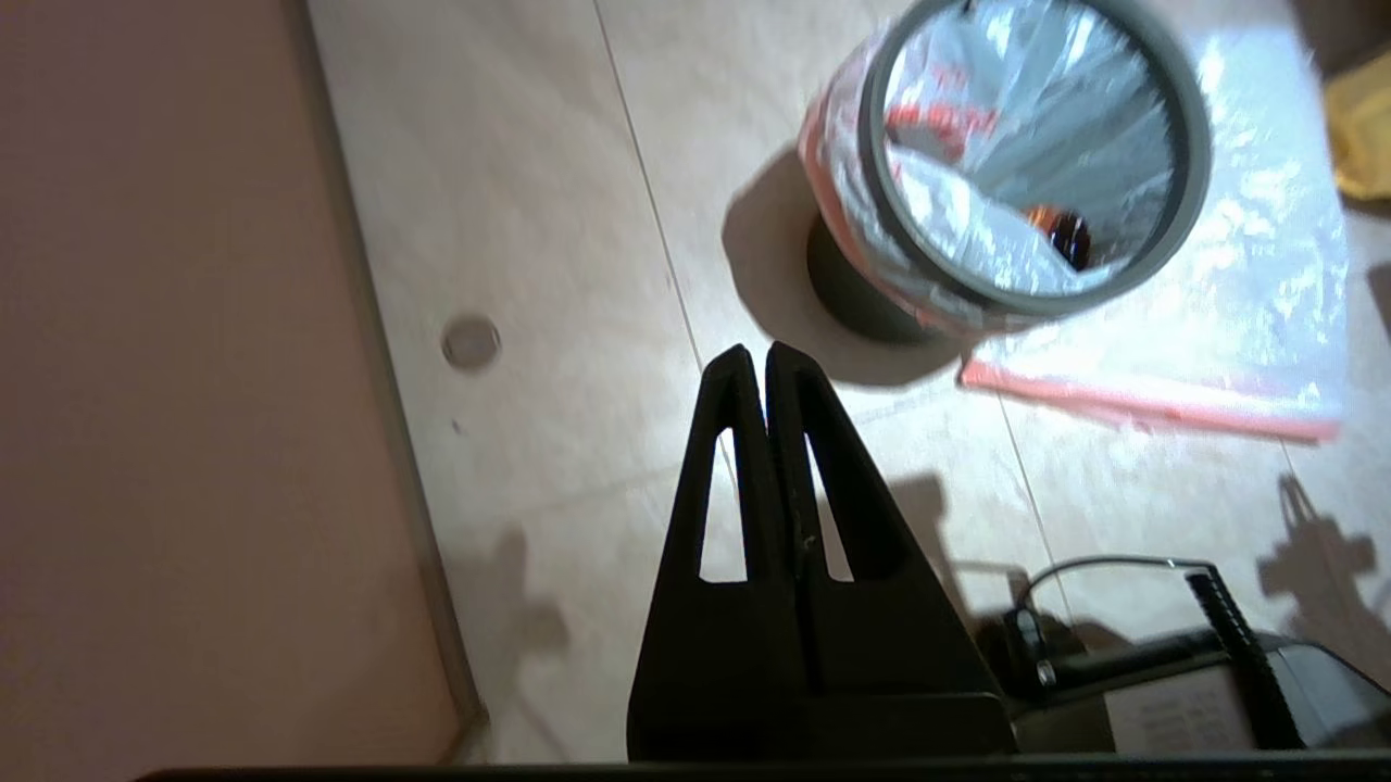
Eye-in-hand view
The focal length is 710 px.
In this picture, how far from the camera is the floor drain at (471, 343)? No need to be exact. 0.73 m
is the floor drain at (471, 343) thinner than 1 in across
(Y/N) N
